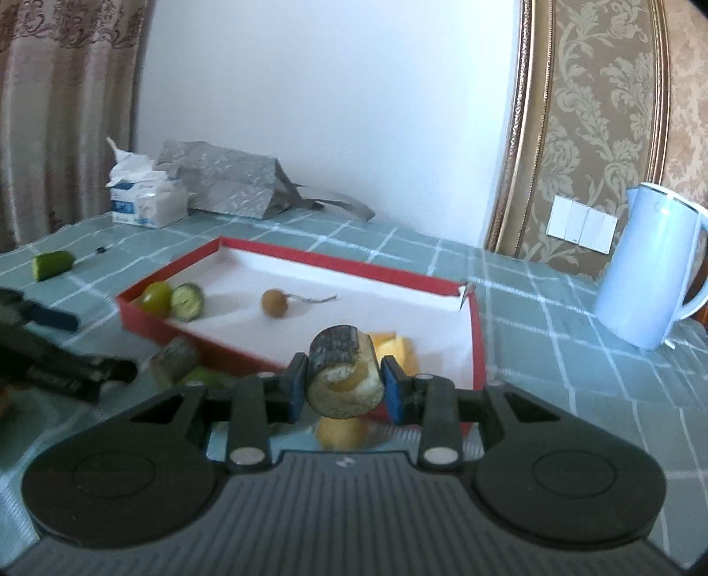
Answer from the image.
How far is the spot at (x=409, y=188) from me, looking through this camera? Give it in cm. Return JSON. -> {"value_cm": 77.8}
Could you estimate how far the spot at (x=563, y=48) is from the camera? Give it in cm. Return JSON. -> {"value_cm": 45.4}
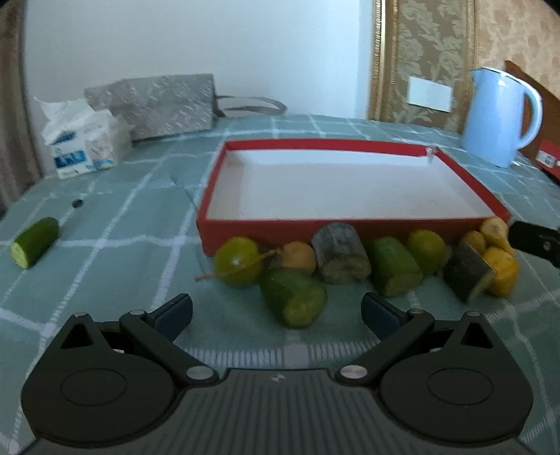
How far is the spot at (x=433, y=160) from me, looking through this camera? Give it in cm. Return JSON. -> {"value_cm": 34.1}
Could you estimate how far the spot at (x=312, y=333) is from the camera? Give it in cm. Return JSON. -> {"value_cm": 14.6}
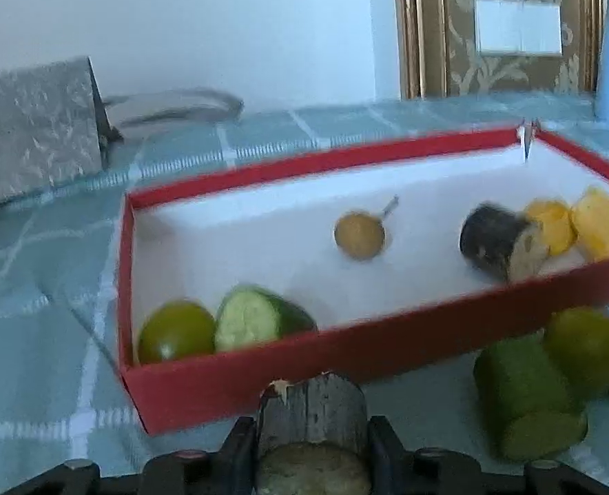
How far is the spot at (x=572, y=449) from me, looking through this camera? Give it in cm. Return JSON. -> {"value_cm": 15.5}
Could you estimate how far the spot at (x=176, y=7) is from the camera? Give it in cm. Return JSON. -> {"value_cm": 69.6}
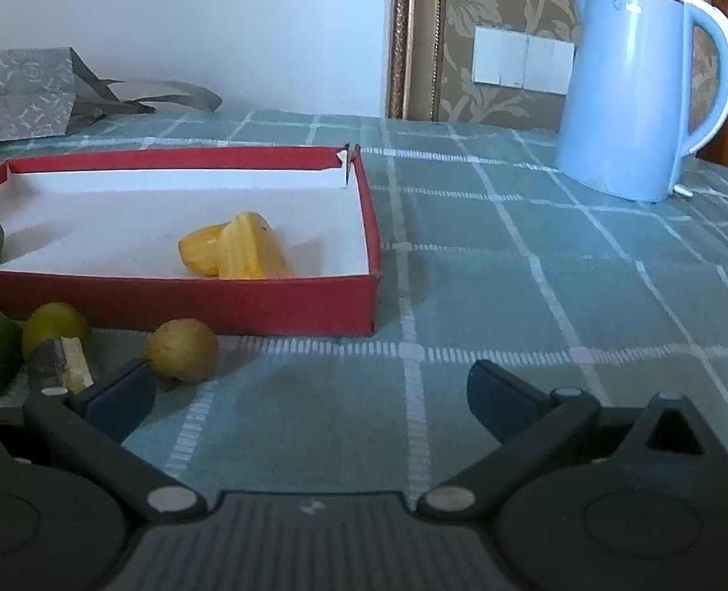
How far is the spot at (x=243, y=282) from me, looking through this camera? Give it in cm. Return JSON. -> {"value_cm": 20.3}
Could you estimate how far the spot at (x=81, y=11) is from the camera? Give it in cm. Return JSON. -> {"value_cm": 64.4}
